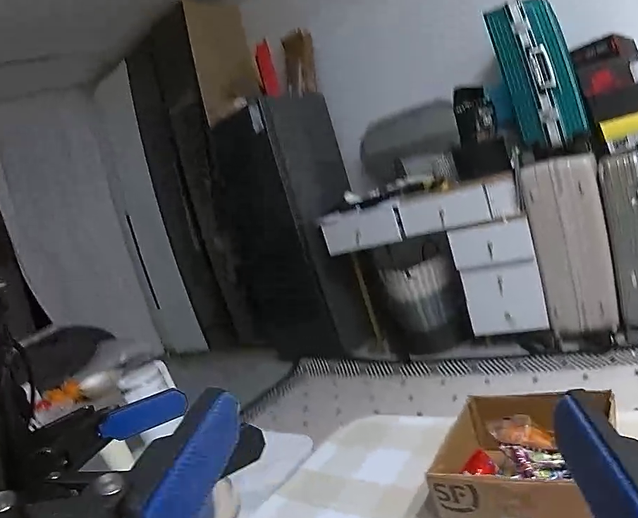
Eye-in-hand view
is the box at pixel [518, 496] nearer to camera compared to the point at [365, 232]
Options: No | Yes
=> Yes
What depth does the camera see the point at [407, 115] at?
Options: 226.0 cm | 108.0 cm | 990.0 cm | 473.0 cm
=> 226.0 cm
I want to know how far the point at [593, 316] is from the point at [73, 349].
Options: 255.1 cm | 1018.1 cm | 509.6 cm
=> 255.1 cm
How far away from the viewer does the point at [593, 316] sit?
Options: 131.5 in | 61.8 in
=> 61.8 in
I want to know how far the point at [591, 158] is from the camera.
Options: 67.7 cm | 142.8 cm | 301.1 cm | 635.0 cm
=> 142.8 cm
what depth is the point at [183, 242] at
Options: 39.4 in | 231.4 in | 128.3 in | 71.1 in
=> 128.3 in
